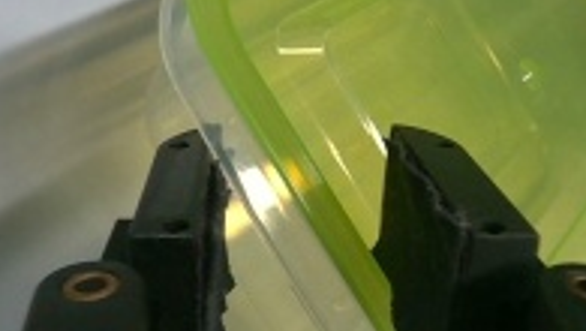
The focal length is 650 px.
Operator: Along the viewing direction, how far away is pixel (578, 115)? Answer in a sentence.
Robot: Its depth is about 0.198 m.
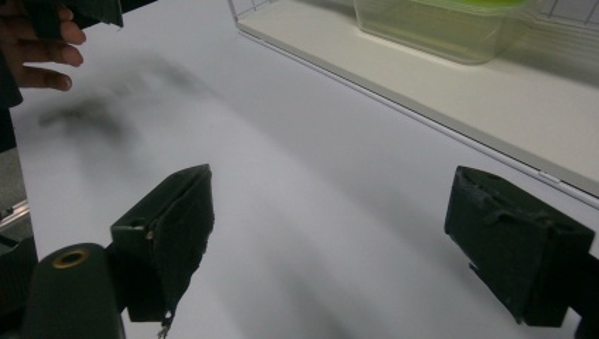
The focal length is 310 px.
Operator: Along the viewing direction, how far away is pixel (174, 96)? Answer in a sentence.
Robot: Its depth is about 0.299 m.
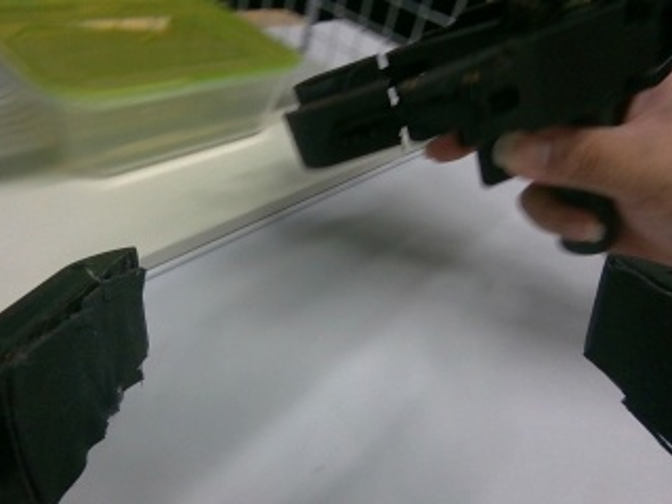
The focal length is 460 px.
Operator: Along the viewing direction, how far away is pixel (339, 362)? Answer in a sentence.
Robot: Its depth is about 0.198 m.
